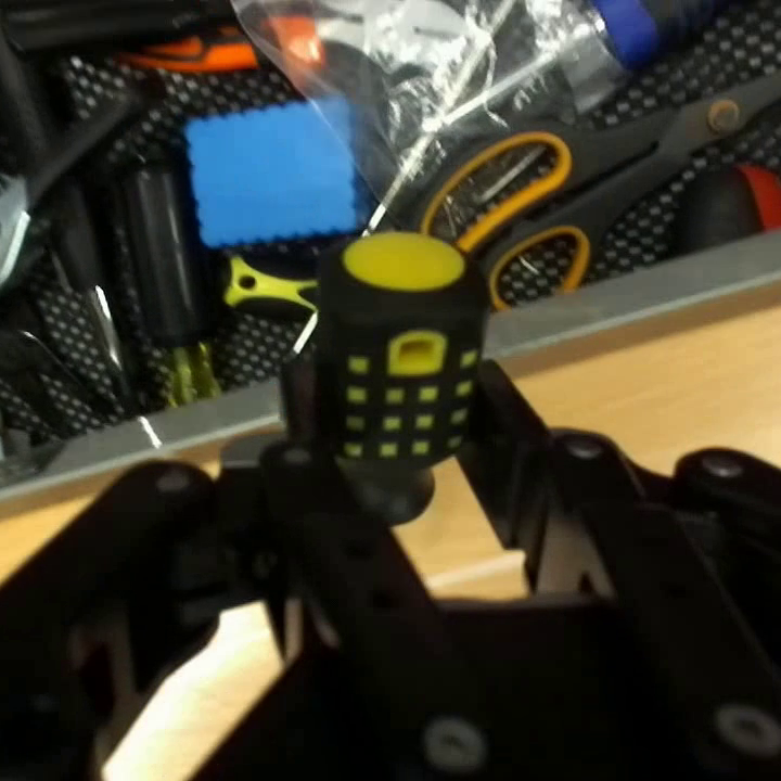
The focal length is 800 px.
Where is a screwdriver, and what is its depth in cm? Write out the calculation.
Position in the image: (399, 358)
Edge pixels: (395, 471), (407, 234)
Apparent span = √((407 − 395)² + (471 − 234)²) = 237 px
Actual span ≈ 4.6 cm
Distance = focal length × actual span / apparent span = 800 × 4.6 / 237 = 15.5 cm
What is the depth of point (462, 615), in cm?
9.3
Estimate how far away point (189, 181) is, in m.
0.313
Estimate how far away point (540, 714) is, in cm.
8.0
